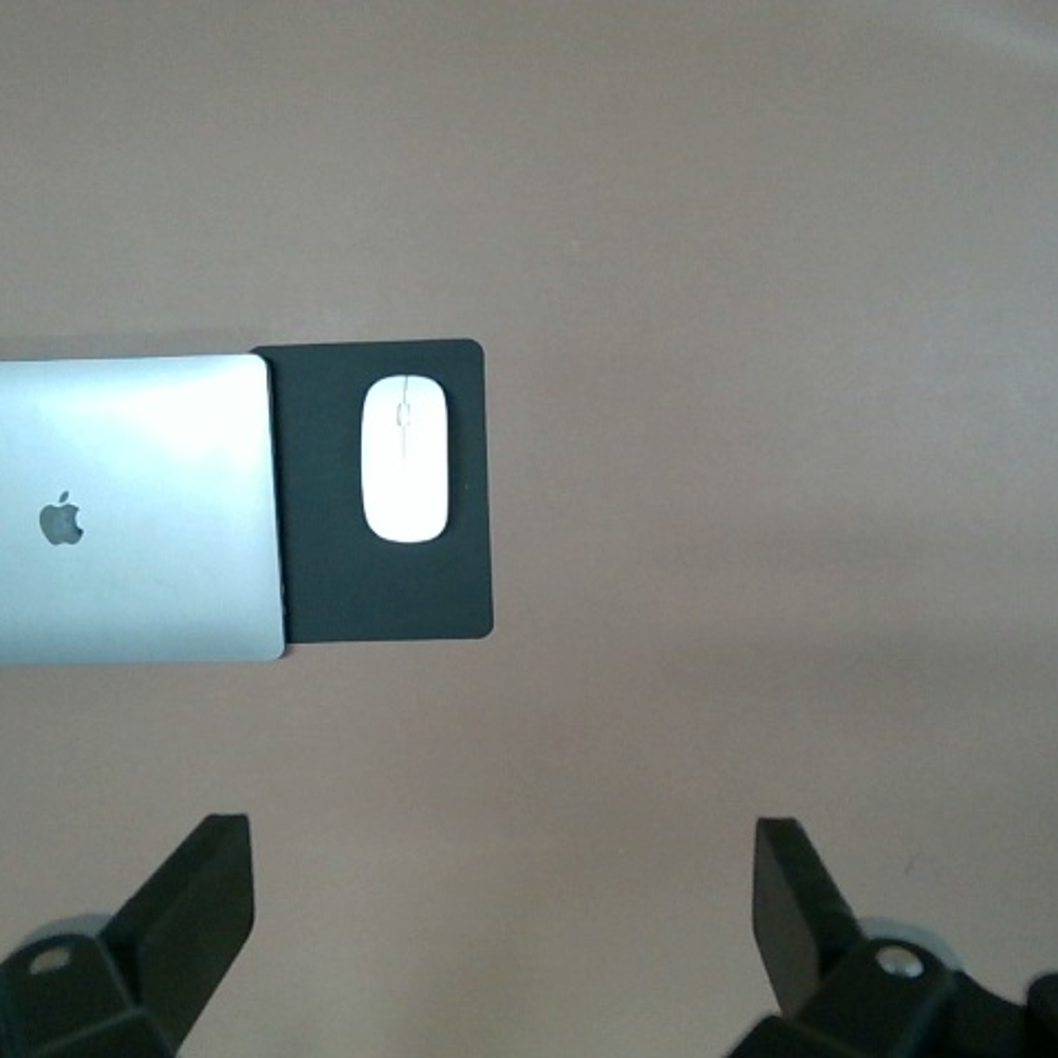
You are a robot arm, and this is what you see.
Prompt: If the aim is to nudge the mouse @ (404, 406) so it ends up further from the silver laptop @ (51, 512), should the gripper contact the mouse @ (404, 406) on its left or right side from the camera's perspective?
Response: Left

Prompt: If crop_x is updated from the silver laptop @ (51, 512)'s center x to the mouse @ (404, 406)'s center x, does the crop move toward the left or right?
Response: Right

